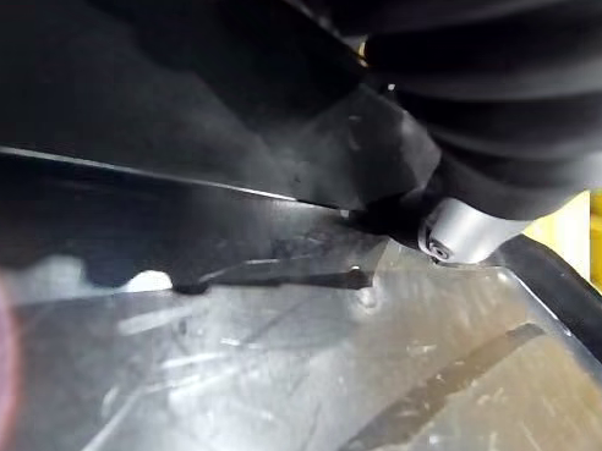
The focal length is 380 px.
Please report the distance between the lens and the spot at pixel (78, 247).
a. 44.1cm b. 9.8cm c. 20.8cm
b

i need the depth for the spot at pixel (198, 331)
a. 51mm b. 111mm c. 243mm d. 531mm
b

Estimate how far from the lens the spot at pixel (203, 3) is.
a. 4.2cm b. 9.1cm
b

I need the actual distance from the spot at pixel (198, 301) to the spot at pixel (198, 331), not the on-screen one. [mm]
10mm

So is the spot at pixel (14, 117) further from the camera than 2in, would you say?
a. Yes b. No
a

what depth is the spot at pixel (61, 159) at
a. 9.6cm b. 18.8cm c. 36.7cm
a

